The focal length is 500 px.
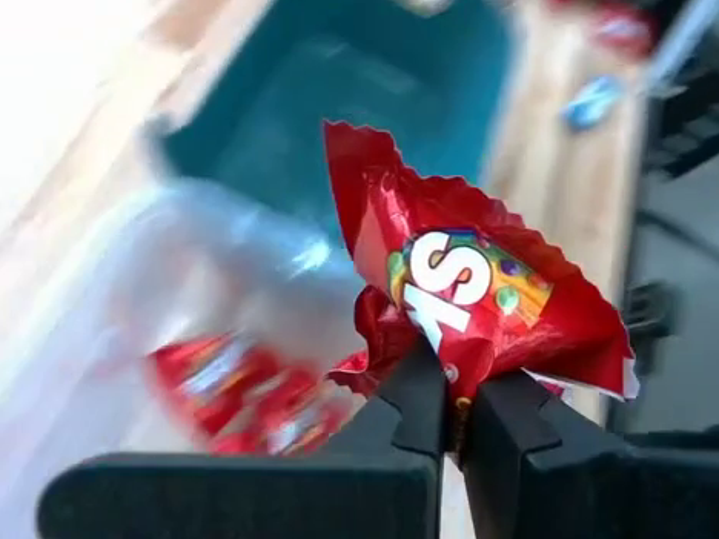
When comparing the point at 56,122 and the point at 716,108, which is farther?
the point at 716,108

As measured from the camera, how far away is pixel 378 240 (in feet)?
0.330

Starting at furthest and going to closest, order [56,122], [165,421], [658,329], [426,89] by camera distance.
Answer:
[426,89] > [658,329] > [56,122] > [165,421]

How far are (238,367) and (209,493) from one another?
31.5cm

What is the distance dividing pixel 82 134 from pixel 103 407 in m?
0.199

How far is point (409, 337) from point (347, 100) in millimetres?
392

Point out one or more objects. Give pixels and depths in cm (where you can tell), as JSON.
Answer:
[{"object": "clear bin", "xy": [203, 344]}, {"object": "red packets", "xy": [243, 398], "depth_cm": 34.2}, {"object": "teal tub", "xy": [357, 97], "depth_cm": 46.0}]

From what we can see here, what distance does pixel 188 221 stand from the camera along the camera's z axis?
0.386 m

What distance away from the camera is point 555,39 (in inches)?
22.42

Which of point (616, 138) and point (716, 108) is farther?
point (716, 108)

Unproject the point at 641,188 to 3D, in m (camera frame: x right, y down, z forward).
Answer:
(0.316, -0.091, 0.529)

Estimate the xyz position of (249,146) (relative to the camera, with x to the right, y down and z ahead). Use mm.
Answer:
(-88, -100, 415)

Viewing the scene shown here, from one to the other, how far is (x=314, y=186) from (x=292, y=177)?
0.062 ft

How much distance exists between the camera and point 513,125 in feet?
1.664

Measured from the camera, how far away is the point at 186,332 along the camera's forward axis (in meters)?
0.358

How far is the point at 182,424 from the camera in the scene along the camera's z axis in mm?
339

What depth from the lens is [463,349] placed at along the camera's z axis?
0.089m

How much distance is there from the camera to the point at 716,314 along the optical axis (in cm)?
156.3
